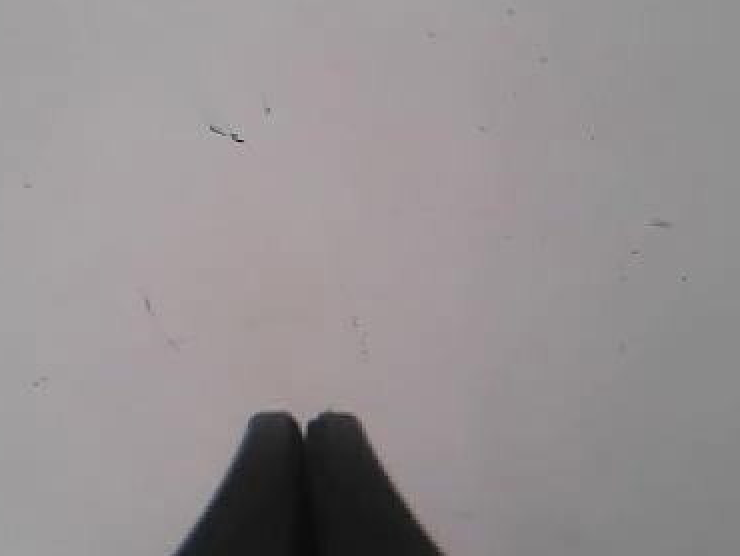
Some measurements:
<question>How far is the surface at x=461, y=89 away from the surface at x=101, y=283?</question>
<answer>around 13.4 cm</answer>
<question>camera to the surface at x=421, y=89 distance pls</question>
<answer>around 32.6 cm</answer>
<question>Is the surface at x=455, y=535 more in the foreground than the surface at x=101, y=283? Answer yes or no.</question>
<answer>yes</answer>
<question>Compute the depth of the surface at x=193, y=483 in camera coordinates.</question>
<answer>around 23.7 cm</answer>
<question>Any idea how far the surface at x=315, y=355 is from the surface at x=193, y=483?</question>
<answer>around 4.6 cm</answer>
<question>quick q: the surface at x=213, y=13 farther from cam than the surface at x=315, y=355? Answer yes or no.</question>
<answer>yes</answer>
